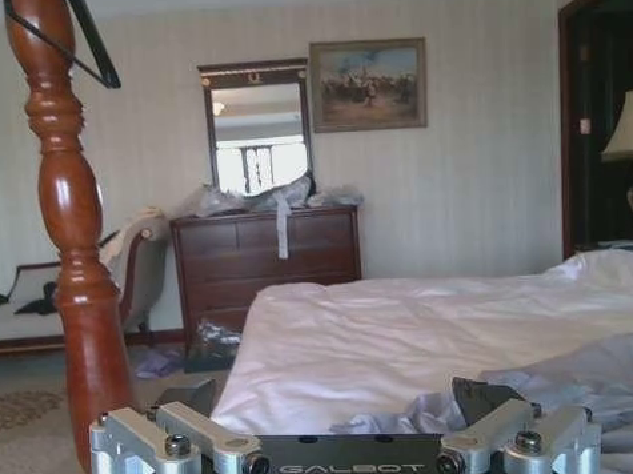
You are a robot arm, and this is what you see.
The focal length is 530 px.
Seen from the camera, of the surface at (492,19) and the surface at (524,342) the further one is the surface at (492,19).
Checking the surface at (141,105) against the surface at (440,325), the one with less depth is the surface at (440,325).
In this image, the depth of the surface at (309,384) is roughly 0.85 m.
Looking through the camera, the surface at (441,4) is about 3.78 m away.
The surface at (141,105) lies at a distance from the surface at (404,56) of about 1.87 m.
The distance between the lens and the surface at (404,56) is 3.78 m.
